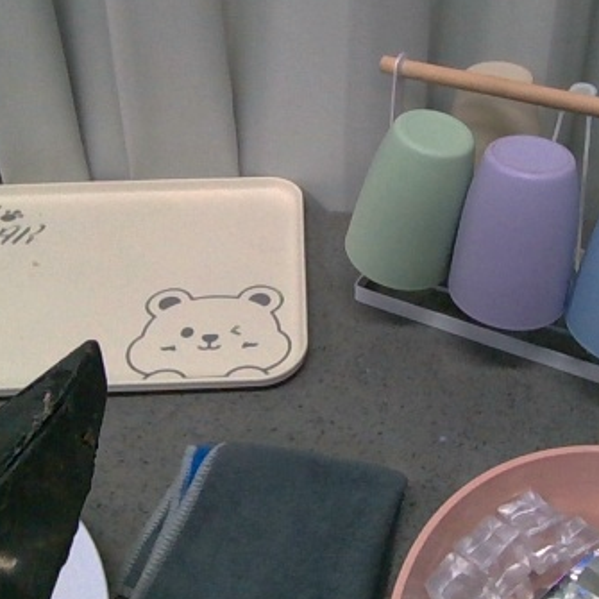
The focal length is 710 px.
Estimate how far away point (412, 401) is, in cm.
46.7
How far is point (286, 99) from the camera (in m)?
0.64
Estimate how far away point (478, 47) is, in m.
0.61
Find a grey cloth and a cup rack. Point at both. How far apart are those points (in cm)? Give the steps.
Grey cloth: at (270, 523), depth ≈ 36.9 cm
Cup rack: at (521, 92), depth ≈ 48.6 cm
Difference across the image ≈ 29.1 cm
Depth difference = 48.6 - 36.9 = 11.7 cm
Total distance = sqrt(difference across the image^2 + depth difference^2) = sqrt(29.1^2 + 11.7^2) = 31.4 cm
